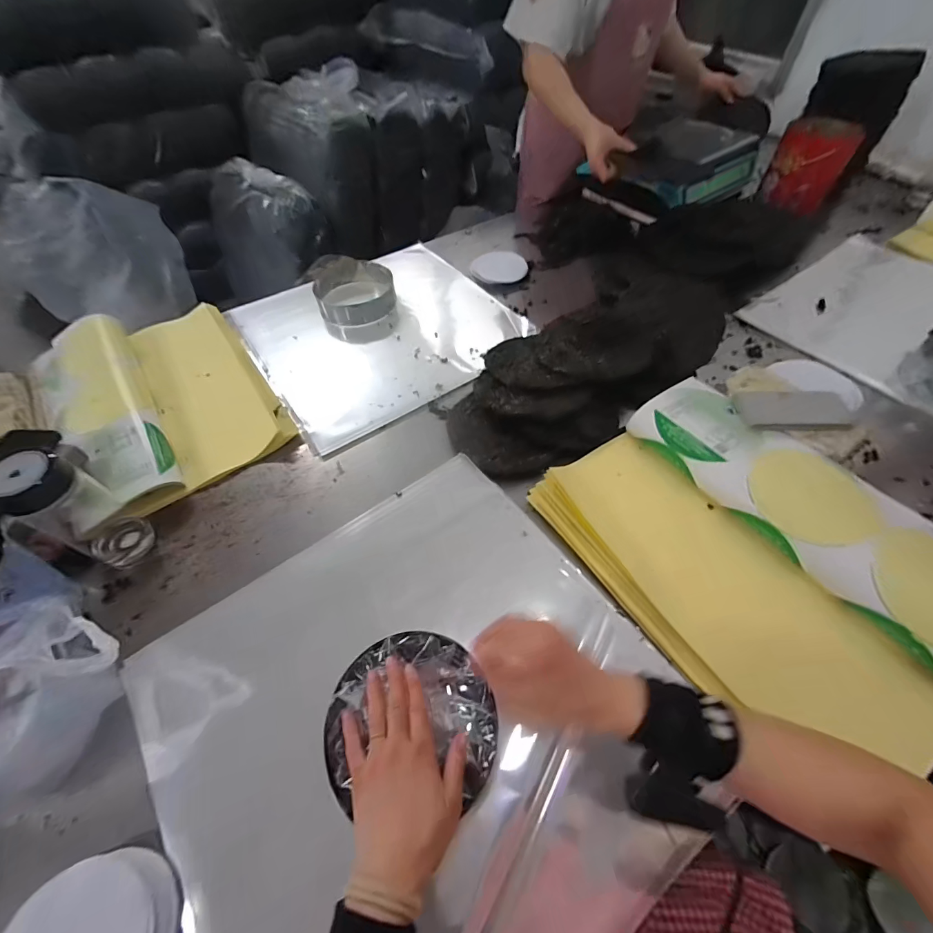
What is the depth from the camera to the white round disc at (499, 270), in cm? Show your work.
Edge pixels: (469, 268), (529, 268)
Real size parallel to the image plane ≈ 15.1 cm
Apparent size = 529 - 469 = 60 px
Focal length ≈ 410 px
Distance = focal length · real size / apparent size = 410 · 15.1 / 60 = 103.2 cm
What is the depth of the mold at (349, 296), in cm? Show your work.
Edge pixels: (313, 292), (395, 292)
Real size parallel to the image plane ≈ 19.2 cm
Apparent size = 395 - 313 = 82 px
Distance = focal length · real size / apparent size = 410 · 19.2 / 82 = 96.0 cm
